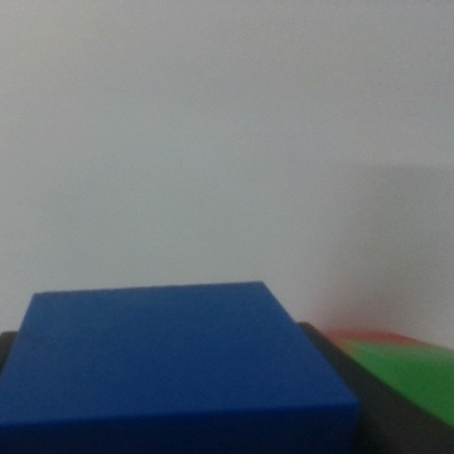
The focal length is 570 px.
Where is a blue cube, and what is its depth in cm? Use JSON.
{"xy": [153, 370], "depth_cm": 10.4}
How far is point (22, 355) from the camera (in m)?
0.107
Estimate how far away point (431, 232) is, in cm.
33.9
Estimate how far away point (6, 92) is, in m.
0.328
